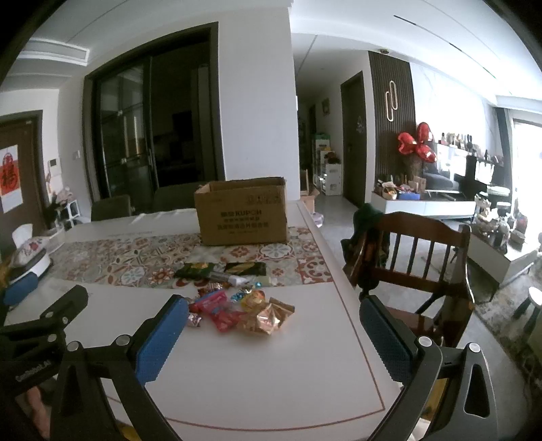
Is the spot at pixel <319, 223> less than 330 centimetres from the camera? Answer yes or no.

yes

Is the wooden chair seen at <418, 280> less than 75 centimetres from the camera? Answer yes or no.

yes

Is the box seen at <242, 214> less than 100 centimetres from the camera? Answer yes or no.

yes

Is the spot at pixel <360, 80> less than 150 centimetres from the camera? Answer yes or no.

no

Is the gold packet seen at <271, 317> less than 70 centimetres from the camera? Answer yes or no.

yes

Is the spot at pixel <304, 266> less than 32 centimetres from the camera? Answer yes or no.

no

